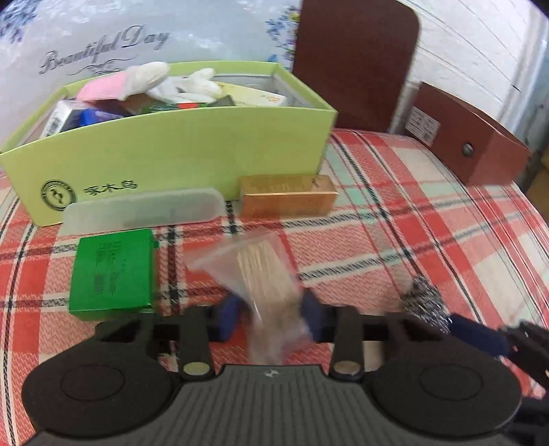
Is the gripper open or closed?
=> It looks open.
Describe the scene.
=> A black gripper is over a surface covered with a striped, multicoloured cloth. A light green bin full of assorted items sits at the back, with a green block, a clear block and a tan block in front of it. A blurry, crumpled white object is near the gripper, and dark brown furniture-like shapes are at the upper right.
How far from the camera would you say the green box at (178, 148) is? Roughly is fine.
=> 7 inches
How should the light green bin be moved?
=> Keep it level and move it slowly so that the items piled inside don't spill.
